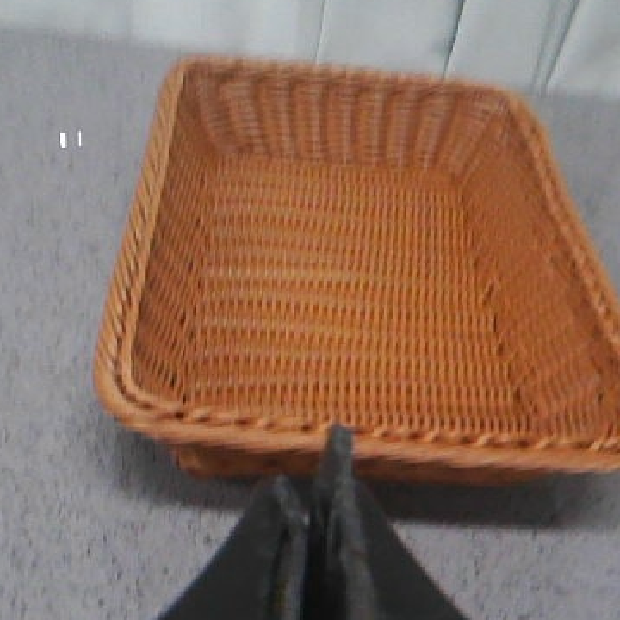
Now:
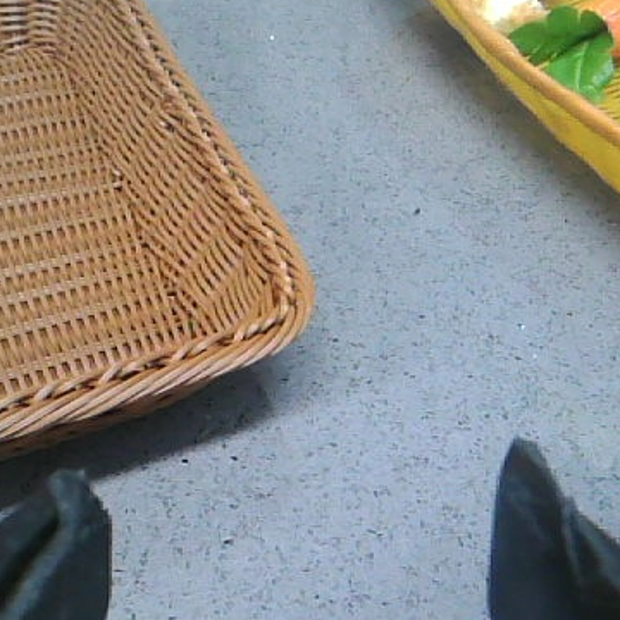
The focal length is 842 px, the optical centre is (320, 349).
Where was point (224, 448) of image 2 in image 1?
[534, 537]
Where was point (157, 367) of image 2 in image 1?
[521, 447]
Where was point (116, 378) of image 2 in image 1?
[490, 443]
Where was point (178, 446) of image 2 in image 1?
[494, 521]
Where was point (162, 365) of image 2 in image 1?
[525, 448]
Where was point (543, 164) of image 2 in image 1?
out of view
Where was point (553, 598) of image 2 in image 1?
on the gripper
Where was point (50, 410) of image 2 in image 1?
[436, 445]
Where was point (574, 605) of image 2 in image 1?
on the gripper
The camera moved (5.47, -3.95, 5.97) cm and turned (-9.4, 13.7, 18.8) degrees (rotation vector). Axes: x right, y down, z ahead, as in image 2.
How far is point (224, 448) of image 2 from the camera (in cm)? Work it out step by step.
In image 1: (534, 537)
Lens distortion: small
Without the rotation = (534, 537) rotated by (9.4, -13.7, -18.8) degrees = (354, 351)
Disparity in x = 354 - 224 = 130 px
Pixels from centre = 354 - 320 = 34 px
Depth = (focal length · move right - pixels from centre · move ahead) / disparity = (842 · 5.47 - 34 · 5.97) / 130 = (4605.74 - 202.98) / 130 = 4402.76 / 130 = 33.9 cm
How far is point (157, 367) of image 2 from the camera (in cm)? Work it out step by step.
In image 1: (521, 447)
Lens distortion: small
Without the rotation = (521, 447) rotated by (9.4, -13.7, -18.8) degrees = (317, 274)
Disparity in x = 317 - 157 = 160 px
Pixels from centre = 317 - 320 = -3 px
Depth = (focal length · move right - pixels from centre · move ahead) / disparity = (842 · 5.47 - (-3) · 5.97) / 160 = (4605.74 - (-17.91)) / 160 = 4623.65 / 160 = 28.9 cm
